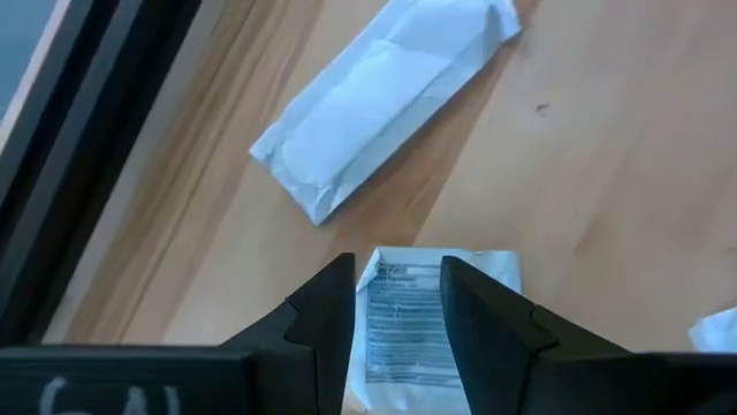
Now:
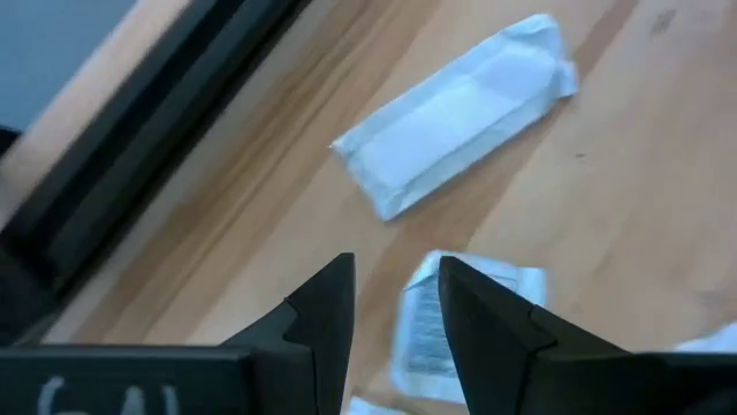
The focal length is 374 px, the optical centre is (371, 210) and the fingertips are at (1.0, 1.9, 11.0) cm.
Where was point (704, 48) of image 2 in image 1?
out of view
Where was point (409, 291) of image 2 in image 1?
[358, 295]
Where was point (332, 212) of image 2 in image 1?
[262, 222]
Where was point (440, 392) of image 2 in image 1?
[407, 401]
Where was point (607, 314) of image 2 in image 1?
[600, 295]
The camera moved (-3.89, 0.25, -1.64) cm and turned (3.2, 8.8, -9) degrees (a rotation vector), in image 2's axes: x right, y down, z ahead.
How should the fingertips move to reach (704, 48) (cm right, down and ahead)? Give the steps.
Same point in image 1: out of view, so can't triangulate
Depth ≈ 13.8 cm
Right of the camera = (x − centre x) × depth ÷ focal length = (704 − 371) × 13.8 ÷ 374 = 12.3 cm
Down from the camera = (y − centre y) × depth ÷ focal length = (48 − 210) × 13.8 ÷ 374 = -6.0 cm
Offset = (right, down, depth) − fingertips = (12.3, -6.0, 13.8) − (1.0, 1.9, 11.0) = (11.3, -7.9, 2.8) cm
Between the fingers? no
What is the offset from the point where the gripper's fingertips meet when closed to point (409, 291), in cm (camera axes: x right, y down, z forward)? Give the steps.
Same point in image 1: (358, 295)
Lens distortion: small
Without the rotation = (358, 295) rotated by (-3.2, -8.8, 9) degrees = (284, 311)
Disparity in x = 284 − 409 = -125 px
Pixels from centre = 284 − 371 = -87 px
Depth = (focal length × move right − pixels from centre × move ahead) ÷ disparity = (374 × (-3.89) − (-87) × (-1.64)) ÷ (-125) = (-1454.86 − 142.68) ÷ (-125) = -1597.54 ÷ (-125) = 12.8 cm
Right of the camera = (x − centre x) × depth ÷ focal length = (409 − 371) × 12.8 ÷ 374 = 1.3 cm
Down from the camera = (y − centre y) × depth ÷ focal length = (291 − 210) × 12.8 ÷ 374 = 2.8 cm
Offset = (right, down, depth) − fingertips = (1.3, 2.8, 12.8) − (1.0, 1.9, 11.0) = (0.3, 0.9, 1.8) cm
Between the fingers? maybe
